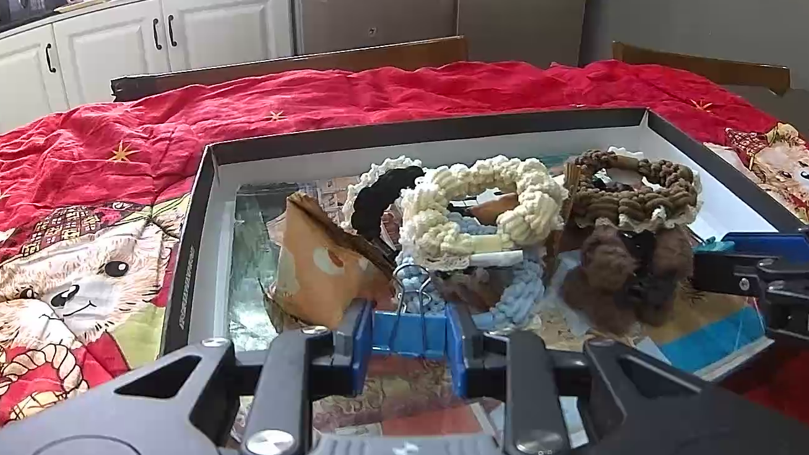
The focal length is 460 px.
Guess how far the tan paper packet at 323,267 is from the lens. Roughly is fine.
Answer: 0.17 m
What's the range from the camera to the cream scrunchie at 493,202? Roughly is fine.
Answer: 0.19 m
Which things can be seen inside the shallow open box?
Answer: Chunky scrunchie-like rings in cream, brown, light blue and black, a tan paper-like piece, a blue binder clip and some printed sheets.
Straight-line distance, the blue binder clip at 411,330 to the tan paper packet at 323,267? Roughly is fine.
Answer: 0.05 m
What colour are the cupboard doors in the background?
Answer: White
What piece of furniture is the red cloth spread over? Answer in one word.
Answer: Table
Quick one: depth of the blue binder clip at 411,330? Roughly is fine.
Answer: 0.13 m
